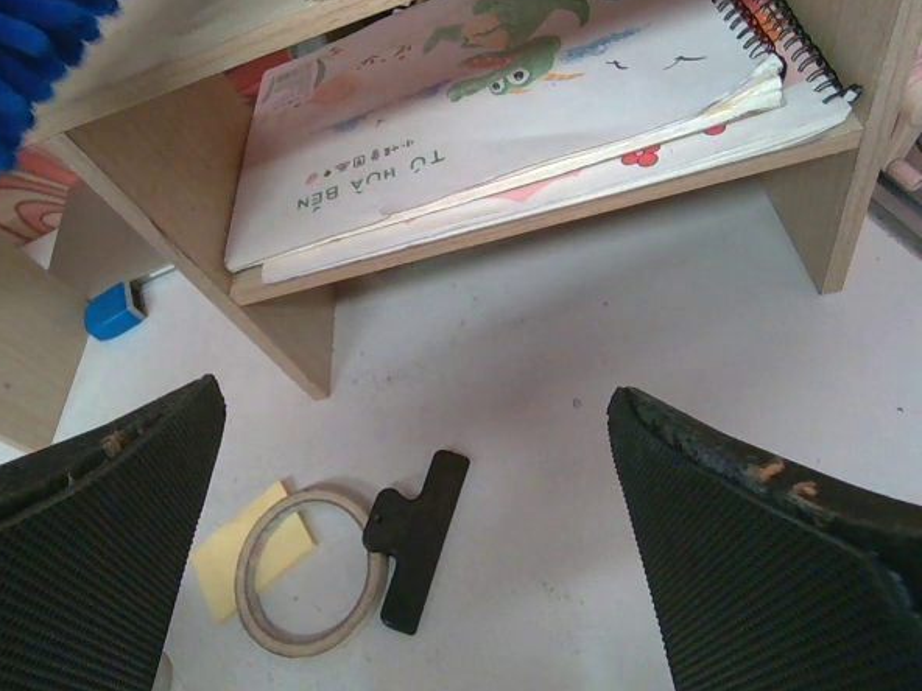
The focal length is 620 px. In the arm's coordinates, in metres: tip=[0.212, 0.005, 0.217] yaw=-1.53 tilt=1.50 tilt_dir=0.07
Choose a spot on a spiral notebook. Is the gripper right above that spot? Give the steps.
Spiral notebook: at (816, 108)
Where the gripper would land: (561, 592)
Error right in the image ≈ 0.147 m
Error up in the image ≈ 0.154 m
Image right, in the arm's axes = (cos(yaw), sin(yaw)) = (cos(-1.53), sin(-1.53)) = (0.041, -0.999)
Image up, in the arm's axes = (-sin(yaw), cos(yaw)) = (0.999, 0.041)
Move = error right × image right + error up × image up = 0.147 × (0.041, -0.999) + 0.154 × (0.999, 0.041) = (0.160, -0.141) m
Target = tip + move = (0.212, 0.005) + (0.160, -0.141) = (0.372, -0.136) m
Length of the move = √(0.160² + (-0.141)²) = 0.213 m
Lined up (within 0.02 m)? 0.213 ≥ 0.02, so no
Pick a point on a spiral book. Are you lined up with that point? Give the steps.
Spiral book: at (533, 73)
Where the gripper would land: (561, 592)
Error right in the image ≈ 0.035 m (measured in the arm's xy plane; from this camera angle, the point appears left of the landing spot)
Error up in the image ≈ 0.224 m
Image right, in the arm's axes = (cos(yaw), sin(yaw)) = (cos(-1.53), sin(-1.53)) = (0.041, -0.999)
Image up, in the arm's axes = (-sin(yaw), cos(yaw)) = (0.999, 0.041)
Move = error right × image right + error up × image up = 0.035 × (0.041, -0.999) + 0.224 × (0.999, 0.041) = (0.225, -0.026) m
Target = tip + move = (0.212, 0.005) + (0.225, -0.026) = (0.437, -0.021) m
Length of the move = √(0.225² + (-0.026)²) = 0.226 m
Lined up (within 0.02 m)? 0.226 ≥ 0.02, so no
